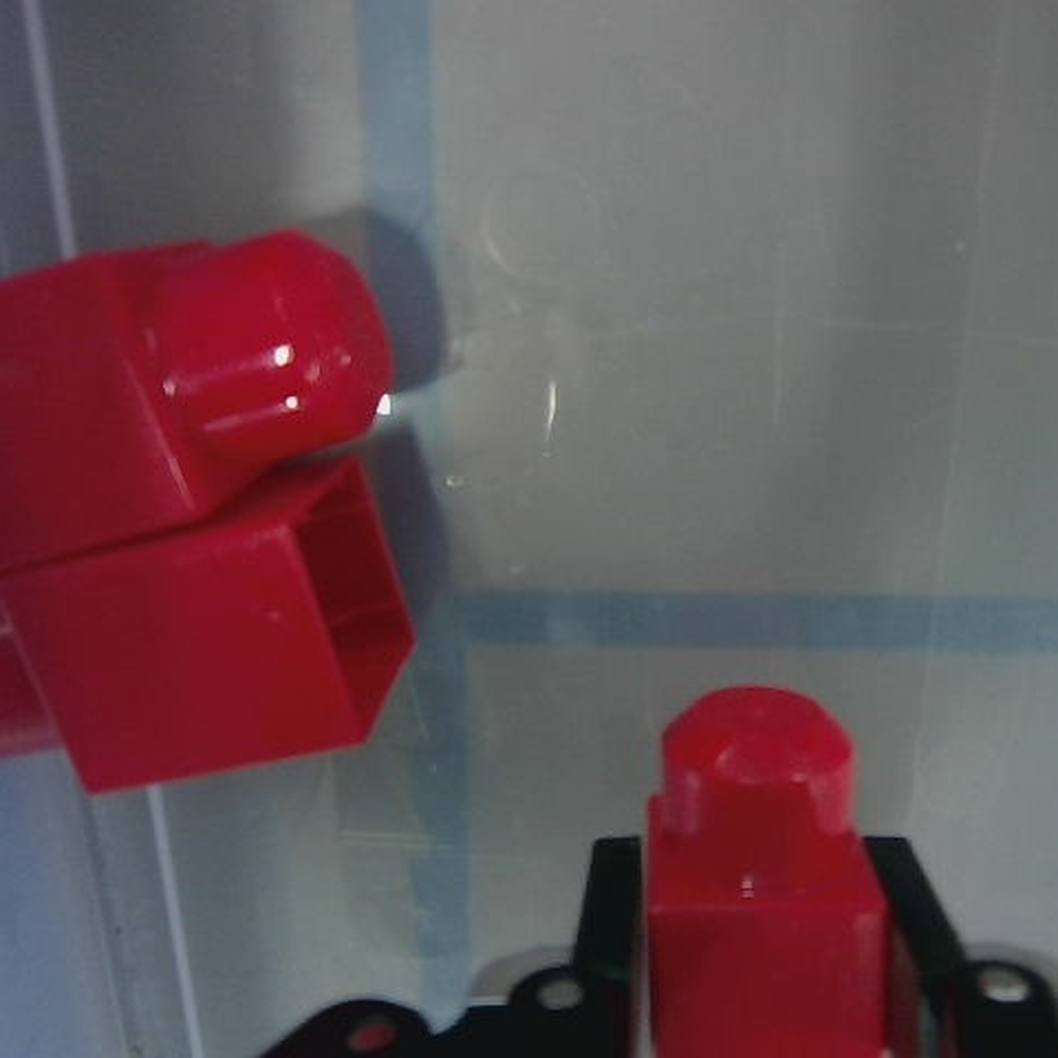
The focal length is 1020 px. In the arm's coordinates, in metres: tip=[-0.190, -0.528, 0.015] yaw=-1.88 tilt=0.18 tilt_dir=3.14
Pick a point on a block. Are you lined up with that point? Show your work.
Block: pixel (752, 884)
Spot straight below the gripper: (750, 899)
Offset right in the picture ~ -0.002 m
Offset up in the picture ~ 0.017 m
Picture right, in the arm's axes = (cos(yaw), sin(yaw)) = (cos(-1.88), sin(-1.88)) = (-0.304, -0.953)
Picture up, in the arm's axes = (-sin(yaw), cos(yaw)) = (0.953, -0.304)
Move = offset right * picture right + offset up * picture up = -0.002 * (-0.304, -0.953) + 0.017 * (0.953, -0.304) = (0.017, -0.003) m
New position = tip + move = (-0.190, -0.528) + (0.017, -0.003) = (-0.173, -0.531) m
Length of the move = sqrt(0.017**2 + (-0.003)**2) = 0.017 m
Lined up (within 0.02 m)? 0.017 < 0.02, so yes
